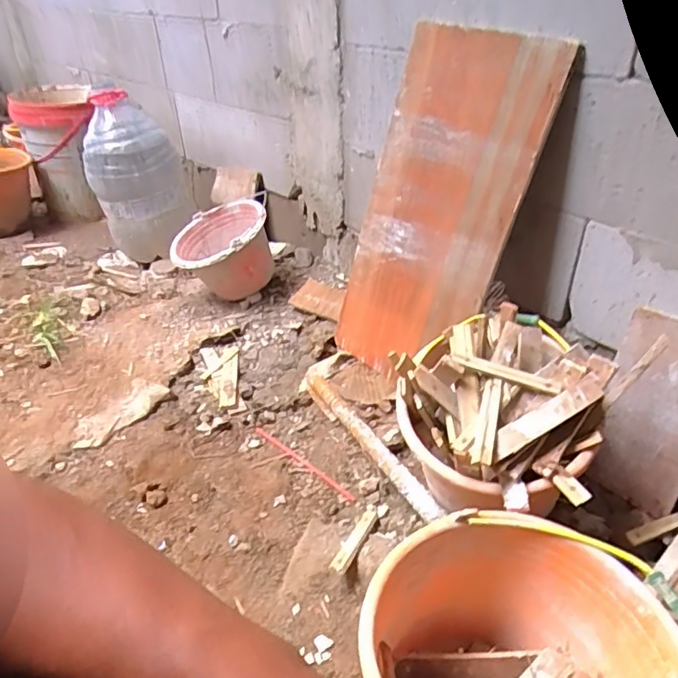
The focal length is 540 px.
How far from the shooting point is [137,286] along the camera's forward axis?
156.6 cm

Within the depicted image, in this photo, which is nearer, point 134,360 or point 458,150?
point 458,150

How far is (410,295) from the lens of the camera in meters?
1.066

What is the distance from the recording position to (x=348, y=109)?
1.213 metres

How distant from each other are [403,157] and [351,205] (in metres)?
0.365

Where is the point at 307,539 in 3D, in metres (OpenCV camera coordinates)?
(-0.050, 0.316, 0.851)

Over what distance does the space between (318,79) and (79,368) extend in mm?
841

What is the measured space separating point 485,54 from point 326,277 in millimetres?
745

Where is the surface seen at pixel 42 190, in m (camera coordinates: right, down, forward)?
(-1.225, -0.613, 2.230)

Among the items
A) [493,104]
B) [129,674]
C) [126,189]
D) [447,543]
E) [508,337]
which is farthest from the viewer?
[126,189]

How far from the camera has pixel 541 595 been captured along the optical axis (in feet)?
2.182

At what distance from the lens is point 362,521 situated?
0.885 m

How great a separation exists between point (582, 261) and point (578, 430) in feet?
1.057

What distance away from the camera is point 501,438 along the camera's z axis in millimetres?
676

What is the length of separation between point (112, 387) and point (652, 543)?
3.356ft

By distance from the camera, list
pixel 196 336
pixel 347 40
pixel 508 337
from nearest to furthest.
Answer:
pixel 508 337 → pixel 347 40 → pixel 196 336

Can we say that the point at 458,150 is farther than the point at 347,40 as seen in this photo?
No

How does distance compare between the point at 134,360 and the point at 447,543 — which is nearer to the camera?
the point at 447,543

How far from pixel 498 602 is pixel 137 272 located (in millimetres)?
1372

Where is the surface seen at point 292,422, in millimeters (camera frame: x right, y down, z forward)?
(-95, 170, 1099)

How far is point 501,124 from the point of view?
34.25 inches

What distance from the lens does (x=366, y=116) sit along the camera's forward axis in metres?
1.176

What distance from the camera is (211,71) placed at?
5.686 feet
